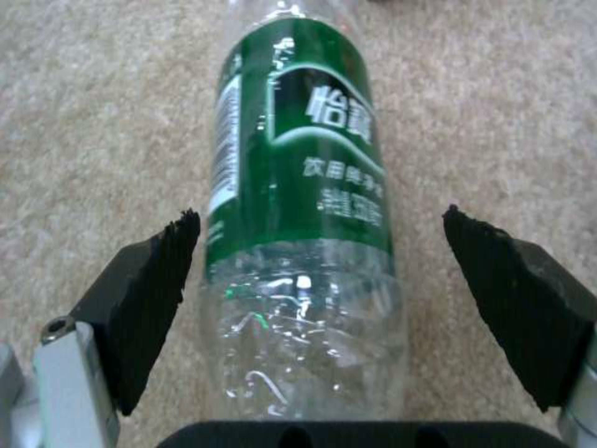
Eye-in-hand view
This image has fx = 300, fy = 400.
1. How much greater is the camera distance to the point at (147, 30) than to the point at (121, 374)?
In this image, the point at (147, 30) is behind the point at (121, 374) by roughly 100 millimeters.
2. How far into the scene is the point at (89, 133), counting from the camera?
From the look of it, the point at (89, 133) is 159 millimeters from the camera.
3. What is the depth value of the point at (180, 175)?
The point at (180, 175) lies at roughly 147 millimeters from the camera.
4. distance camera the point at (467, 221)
From the look of it, the point at (467, 221) is 107 millimeters from the camera.
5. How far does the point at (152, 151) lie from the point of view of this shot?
The z-distance from the camera to the point at (152, 151) is 152 millimeters.
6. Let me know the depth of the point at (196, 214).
The depth of the point at (196, 214) is 120 millimeters.
